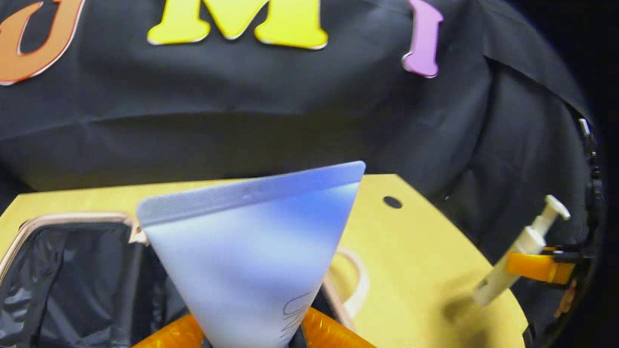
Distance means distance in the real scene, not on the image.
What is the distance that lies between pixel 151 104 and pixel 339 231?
0.462 meters

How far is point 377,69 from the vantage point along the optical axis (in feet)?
1.713

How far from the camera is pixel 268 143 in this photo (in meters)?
0.515

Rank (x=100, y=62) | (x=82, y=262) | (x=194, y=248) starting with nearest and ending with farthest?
1. (x=194, y=248)
2. (x=82, y=262)
3. (x=100, y=62)

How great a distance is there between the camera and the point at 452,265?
0.409 metres

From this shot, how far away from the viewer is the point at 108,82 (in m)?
0.307

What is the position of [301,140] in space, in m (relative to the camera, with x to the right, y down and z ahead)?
(-0.017, -0.087, 0.545)

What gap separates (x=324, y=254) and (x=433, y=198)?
34.72 inches

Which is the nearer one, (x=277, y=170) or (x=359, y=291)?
(x=359, y=291)

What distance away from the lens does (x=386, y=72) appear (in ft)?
1.758

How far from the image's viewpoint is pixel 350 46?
1.544 ft

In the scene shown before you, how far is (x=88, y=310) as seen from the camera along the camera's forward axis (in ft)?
0.444

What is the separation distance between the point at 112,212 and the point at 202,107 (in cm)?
27.5

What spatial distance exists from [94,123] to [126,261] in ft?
1.137

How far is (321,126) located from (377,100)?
17.2cm

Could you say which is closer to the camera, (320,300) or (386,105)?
(320,300)

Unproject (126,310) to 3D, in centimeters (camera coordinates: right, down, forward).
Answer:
(-16.9, 14.7, 14.2)

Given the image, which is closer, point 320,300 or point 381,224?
point 320,300

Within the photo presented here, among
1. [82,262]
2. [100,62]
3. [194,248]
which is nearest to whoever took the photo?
[194,248]

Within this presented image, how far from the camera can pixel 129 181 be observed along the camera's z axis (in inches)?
16.43

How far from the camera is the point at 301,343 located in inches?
3.25

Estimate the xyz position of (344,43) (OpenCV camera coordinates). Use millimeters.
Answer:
(93, -329, 461)

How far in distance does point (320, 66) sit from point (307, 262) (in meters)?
0.502
